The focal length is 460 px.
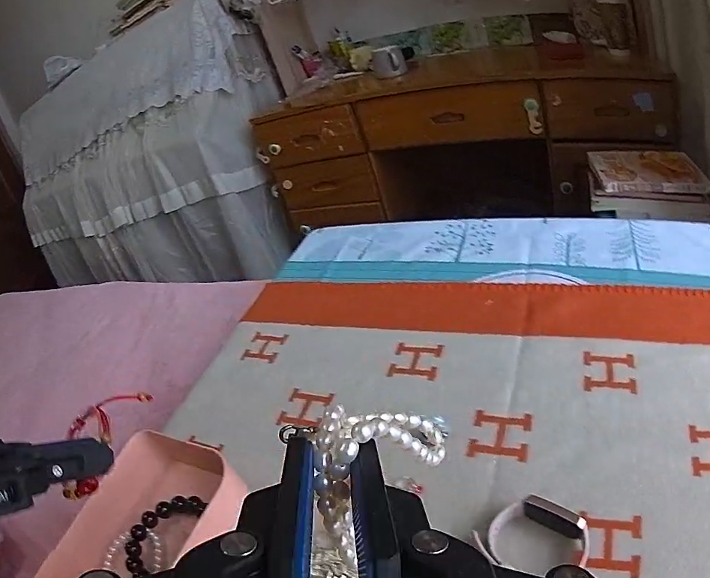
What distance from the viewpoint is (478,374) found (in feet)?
1.238

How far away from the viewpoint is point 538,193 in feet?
4.044

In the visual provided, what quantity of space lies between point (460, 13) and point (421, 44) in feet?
0.644

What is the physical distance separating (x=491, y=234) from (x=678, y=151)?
0.778 m

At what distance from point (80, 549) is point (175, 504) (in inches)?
4.07

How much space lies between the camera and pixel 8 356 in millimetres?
1036

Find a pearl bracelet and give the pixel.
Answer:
(382, 427)

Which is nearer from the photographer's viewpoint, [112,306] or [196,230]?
[112,306]

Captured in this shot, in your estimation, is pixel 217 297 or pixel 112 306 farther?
pixel 112 306

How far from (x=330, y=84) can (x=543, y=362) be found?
131.1 cm

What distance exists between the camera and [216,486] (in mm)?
352

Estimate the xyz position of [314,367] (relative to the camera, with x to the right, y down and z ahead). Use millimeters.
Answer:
(-40, 77, 445)

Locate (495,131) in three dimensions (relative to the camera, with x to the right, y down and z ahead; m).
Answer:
(0.361, -0.408, 1.093)

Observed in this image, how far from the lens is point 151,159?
1450 mm

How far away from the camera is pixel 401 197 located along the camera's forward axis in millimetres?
1400

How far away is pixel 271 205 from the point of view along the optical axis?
1.583m

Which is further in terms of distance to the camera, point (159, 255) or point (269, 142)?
point (159, 255)

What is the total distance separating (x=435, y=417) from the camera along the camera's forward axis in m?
0.347
